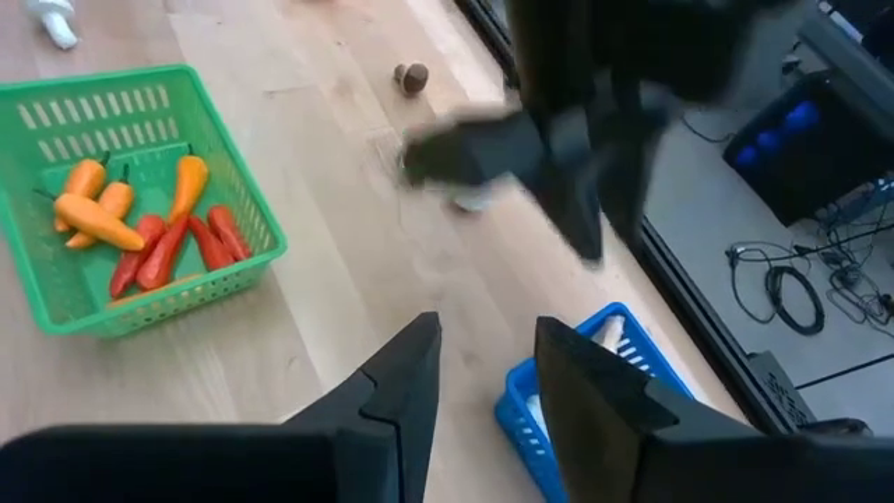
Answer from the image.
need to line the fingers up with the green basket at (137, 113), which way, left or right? Left!
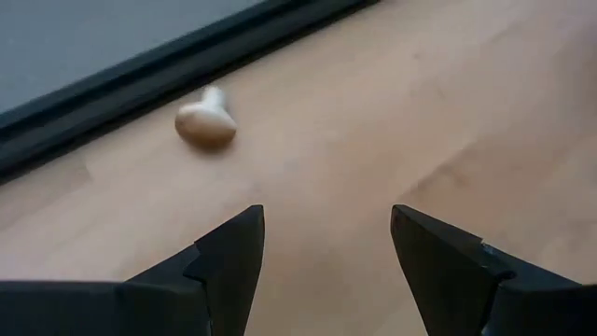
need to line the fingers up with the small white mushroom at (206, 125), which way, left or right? Left!
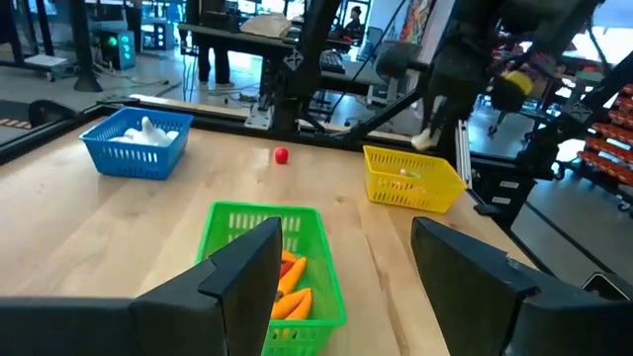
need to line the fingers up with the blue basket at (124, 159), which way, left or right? Left!
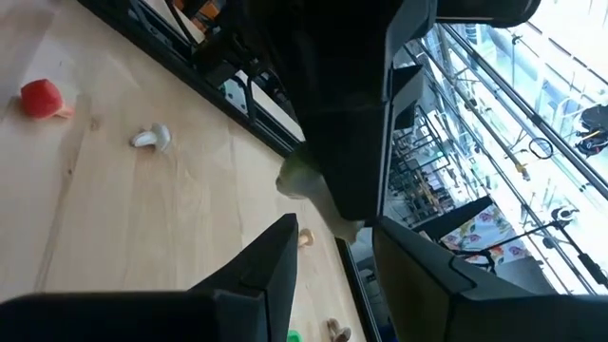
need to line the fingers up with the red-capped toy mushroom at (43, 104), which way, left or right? Left!
